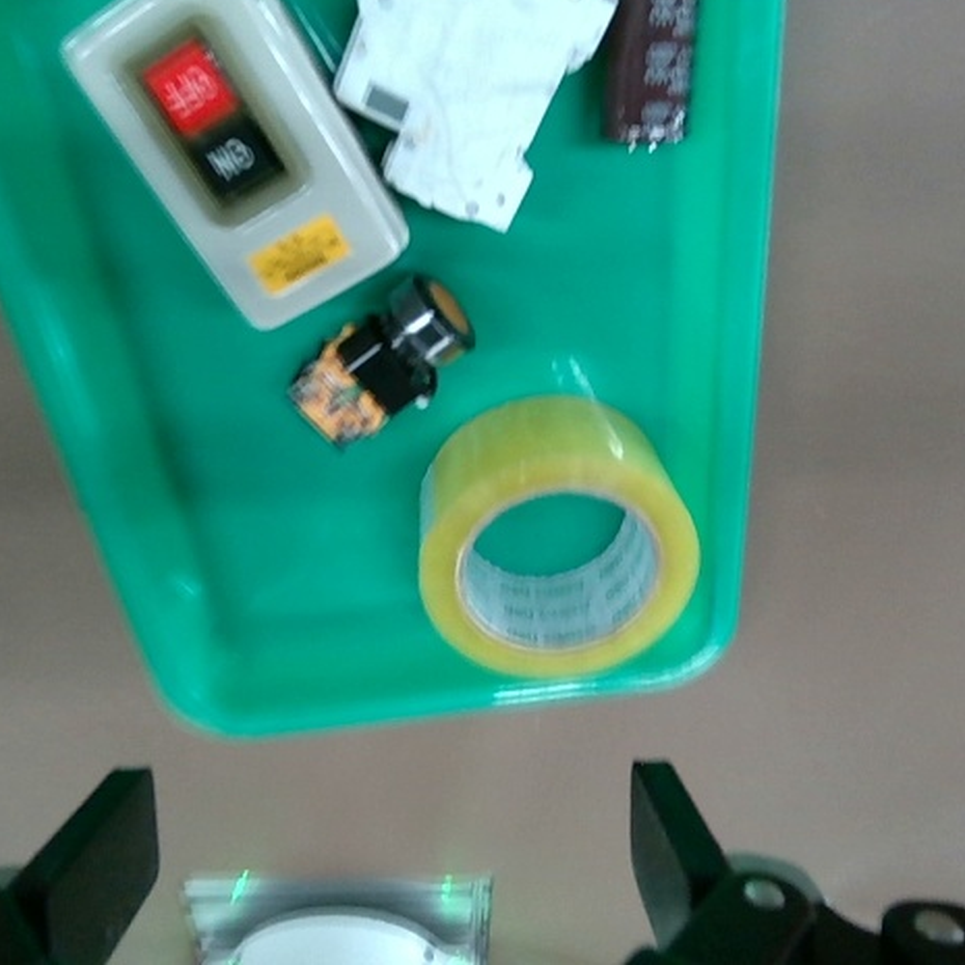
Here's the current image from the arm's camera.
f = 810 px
(1) If I pad the canvas so the green tray at pixel 260,548 ends up centred, which side needs the extra padding, right or left?
Solution: left
(2) To centre the green tray at pixel 260,548 in the photo, should the camera be panned right or left?
Solution: left
